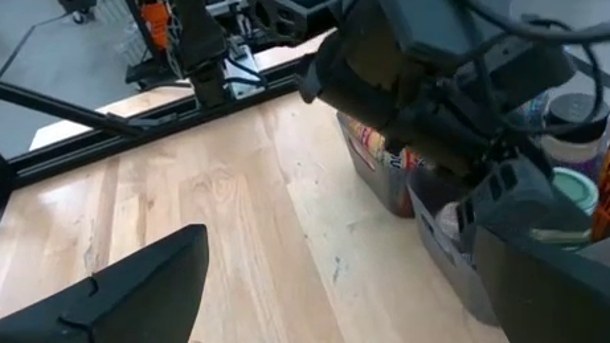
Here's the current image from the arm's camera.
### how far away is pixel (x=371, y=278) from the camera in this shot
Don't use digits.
forty-two centimetres

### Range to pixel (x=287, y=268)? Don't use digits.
forty-five centimetres

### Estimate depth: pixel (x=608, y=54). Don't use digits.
two hundred centimetres

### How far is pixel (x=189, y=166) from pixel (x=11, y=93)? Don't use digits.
twenty-seven centimetres

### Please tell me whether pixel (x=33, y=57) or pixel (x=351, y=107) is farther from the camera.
pixel (x=33, y=57)

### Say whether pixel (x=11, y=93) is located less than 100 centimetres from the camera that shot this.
yes

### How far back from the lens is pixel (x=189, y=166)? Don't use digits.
sixty-three centimetres

